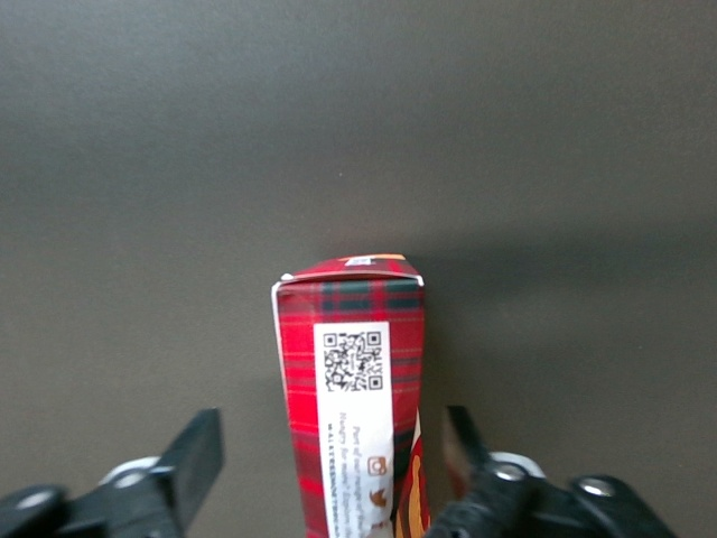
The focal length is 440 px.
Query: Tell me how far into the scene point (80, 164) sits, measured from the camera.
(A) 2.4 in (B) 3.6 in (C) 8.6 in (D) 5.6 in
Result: C
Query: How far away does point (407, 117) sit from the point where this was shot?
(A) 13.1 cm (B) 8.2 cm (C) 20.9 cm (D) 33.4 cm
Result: C
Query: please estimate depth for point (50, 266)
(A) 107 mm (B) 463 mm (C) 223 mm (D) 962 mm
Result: C
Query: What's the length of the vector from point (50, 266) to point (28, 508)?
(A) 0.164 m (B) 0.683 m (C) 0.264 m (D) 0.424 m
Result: A
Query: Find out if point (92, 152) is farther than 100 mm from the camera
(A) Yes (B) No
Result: A
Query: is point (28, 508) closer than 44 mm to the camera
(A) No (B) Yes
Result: A
